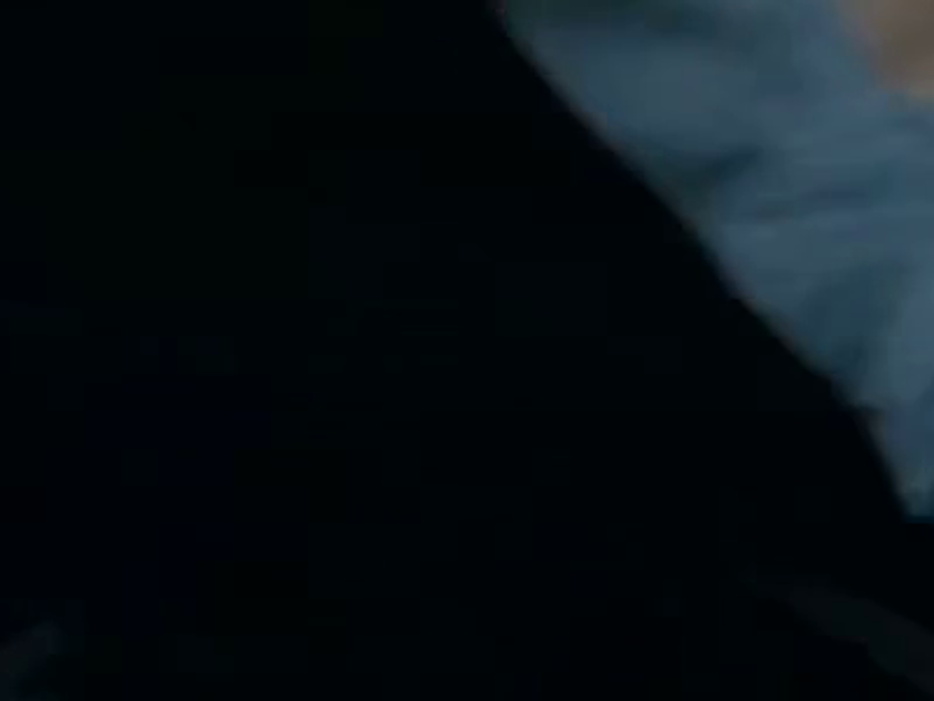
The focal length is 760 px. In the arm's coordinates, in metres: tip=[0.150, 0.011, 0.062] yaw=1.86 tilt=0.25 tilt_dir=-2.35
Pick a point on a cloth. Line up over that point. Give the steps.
Cloth: at (851, 260)
Going straight down, the gripper lands at: (468, 476)
Offset right in the picture: about 0.078 m
Offset up in the picture: about 0.047 m
Picture right, in the arm's axes = (cos(yaw), sin(yaw)) = (cos(1.86), sin(1.86)) = (-0.285, 0.958)
Picture up, in the arm's axes = (-sin(yaw), cos(yaw)) = (-0.958, -0.285)
Move = offset right * picture right + offset up * picture up = 0.078 * (-0.285, 0.958) + 0.047 * (-0.958, -0.285) = (-0.067, 0.061) m
Target = tip + move = (0.150, 0.011) + (-0.067, 0.061) = (0.083, 0.072) m
Distance to move = sqrt((-0.067)^2 + 0.061^2) = 0.091 m
Lined up to begin with (within 0.02 m)? 0.091 >= 0.02, so no
